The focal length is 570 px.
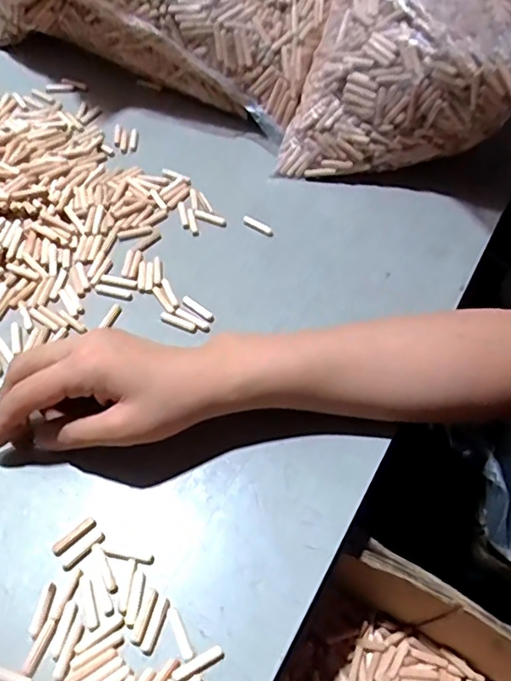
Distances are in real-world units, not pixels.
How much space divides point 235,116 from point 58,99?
0.593ft

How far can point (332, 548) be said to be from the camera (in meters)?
0.34

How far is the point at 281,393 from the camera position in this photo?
1.169 ft

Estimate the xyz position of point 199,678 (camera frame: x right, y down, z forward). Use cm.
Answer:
(-3.0, 18.2, 29.5)

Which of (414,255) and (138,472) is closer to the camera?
(138,472)

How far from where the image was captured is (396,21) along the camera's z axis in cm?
46.0

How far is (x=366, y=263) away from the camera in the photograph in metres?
0.48

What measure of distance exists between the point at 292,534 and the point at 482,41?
0.38 m

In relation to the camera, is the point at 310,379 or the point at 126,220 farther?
the point at 126,220

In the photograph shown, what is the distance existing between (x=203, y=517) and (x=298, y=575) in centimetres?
6.8

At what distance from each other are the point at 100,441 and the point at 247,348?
109mm

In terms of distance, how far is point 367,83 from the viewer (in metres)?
0.48

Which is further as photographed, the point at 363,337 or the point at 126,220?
the point at 126,220

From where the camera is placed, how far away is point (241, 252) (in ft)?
1.61

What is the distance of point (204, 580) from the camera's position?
0.33 metres

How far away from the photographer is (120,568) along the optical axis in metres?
0.33

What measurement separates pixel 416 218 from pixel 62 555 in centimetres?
38.5

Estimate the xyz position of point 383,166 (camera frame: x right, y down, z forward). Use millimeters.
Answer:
(117, -157, 523)

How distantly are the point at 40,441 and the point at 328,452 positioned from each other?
0.19 meters

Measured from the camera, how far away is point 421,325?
0.38m

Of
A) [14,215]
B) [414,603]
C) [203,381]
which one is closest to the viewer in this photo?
[203,381]

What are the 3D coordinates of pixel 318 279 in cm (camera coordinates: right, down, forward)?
(5.3, -5.0, 48.0)

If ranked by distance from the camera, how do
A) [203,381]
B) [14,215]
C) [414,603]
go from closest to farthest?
[203,381] < [414,603] < [14,215]
